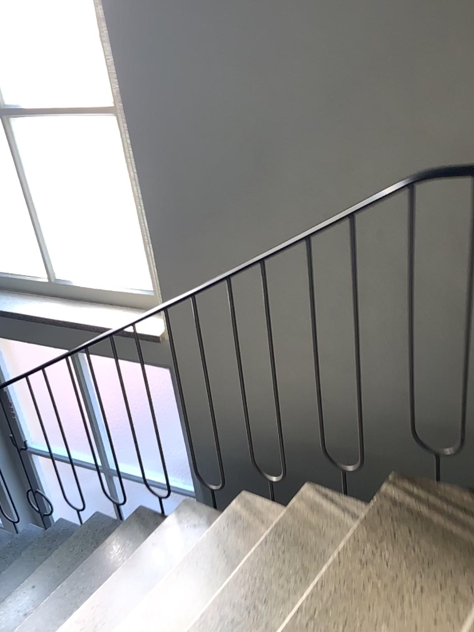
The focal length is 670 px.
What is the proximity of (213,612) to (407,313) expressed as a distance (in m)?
1.11

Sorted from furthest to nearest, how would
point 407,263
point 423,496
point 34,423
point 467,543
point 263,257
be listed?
point 34,423, point 263,257, point 407,263, point 423,496, point 467,543

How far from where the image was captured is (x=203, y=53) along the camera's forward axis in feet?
7.01

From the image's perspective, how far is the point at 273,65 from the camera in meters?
2.05

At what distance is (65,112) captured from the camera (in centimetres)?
283

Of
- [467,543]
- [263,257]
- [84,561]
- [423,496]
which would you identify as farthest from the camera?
[84,561]

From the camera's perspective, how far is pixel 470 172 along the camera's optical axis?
1.93 meters

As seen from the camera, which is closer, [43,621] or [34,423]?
[43,621]

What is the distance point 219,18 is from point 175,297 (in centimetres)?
99

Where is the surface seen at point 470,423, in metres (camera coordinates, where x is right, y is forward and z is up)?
(0.82, 2.33, -0.38)

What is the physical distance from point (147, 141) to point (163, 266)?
50 centimetres

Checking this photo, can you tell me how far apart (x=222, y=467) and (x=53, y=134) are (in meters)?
1.61

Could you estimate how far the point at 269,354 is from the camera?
2.62 m

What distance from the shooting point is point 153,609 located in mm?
2074

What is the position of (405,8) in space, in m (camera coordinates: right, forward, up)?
(0.45, 1.81, 0.83)

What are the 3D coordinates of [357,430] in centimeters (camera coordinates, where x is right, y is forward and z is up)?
(37, 205, -35)

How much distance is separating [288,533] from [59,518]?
2.11m

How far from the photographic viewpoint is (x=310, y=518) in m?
2.07

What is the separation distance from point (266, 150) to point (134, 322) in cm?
96

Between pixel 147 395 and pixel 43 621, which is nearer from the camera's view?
pixel 43 621

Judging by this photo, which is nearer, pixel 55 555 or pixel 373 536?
pixel 373 536

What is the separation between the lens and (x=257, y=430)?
8.94 ft

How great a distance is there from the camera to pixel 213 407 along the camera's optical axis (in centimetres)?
282
